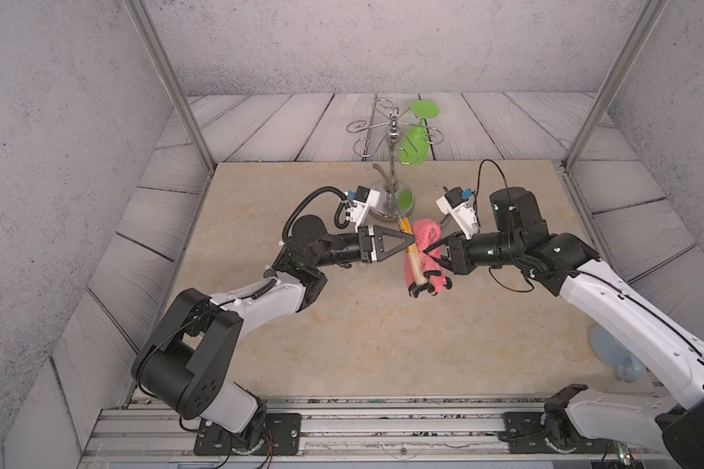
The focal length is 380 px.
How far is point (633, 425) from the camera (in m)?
0.517
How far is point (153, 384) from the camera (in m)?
0.448
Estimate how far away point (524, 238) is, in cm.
57.7
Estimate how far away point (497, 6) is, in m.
0.906
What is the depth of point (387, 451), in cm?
73.8
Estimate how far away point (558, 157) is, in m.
1.264
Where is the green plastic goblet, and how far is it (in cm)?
(416, 138), 100.5 cm
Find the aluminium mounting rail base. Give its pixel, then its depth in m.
(262, 437), 0.735 m
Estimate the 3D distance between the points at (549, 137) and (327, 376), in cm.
95.9
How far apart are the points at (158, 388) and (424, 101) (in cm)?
90.9
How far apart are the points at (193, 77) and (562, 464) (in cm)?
122.1
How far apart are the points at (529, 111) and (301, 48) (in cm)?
68.2
